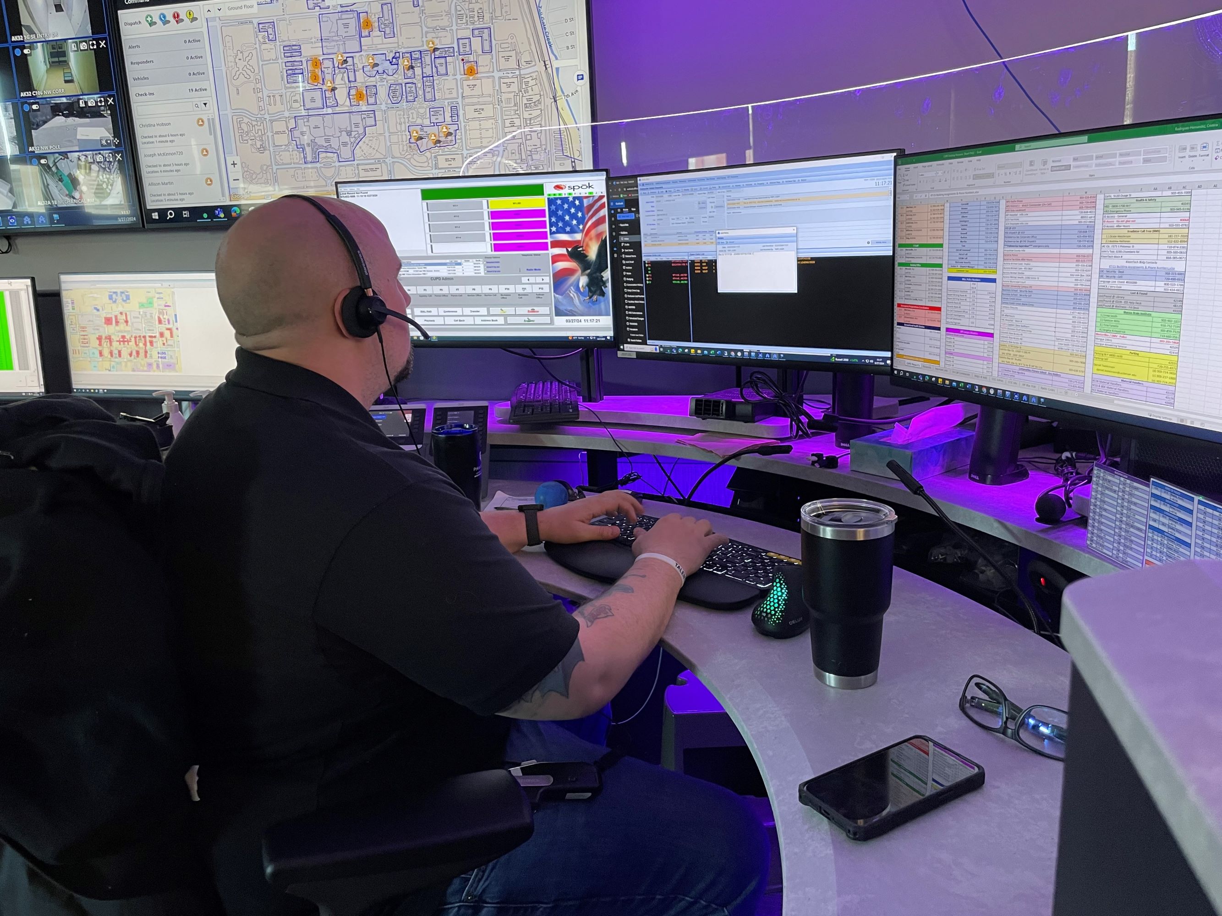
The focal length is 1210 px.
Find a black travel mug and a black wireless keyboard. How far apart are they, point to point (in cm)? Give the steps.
Black travel mug: at (846, 585), depth ≈ 126.8 cm
Black wireless keyboard: at (721, 557), depth ≈ 169.2 cm
Gap across the image ≈ 9.2 cm
Depth gap = 169.2 − 126.8 = 42.4 cm
Distance = √(gap across the image² + depth gap²) = √(9.2² + 42.4²) = 43.4 cm
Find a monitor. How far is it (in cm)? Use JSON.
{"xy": [758, 264], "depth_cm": 205.2}
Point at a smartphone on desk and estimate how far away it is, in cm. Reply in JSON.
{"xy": [891, 787], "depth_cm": 113.4}
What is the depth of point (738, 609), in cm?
155.5
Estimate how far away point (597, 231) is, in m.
2.295
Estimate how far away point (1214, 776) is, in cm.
61.2
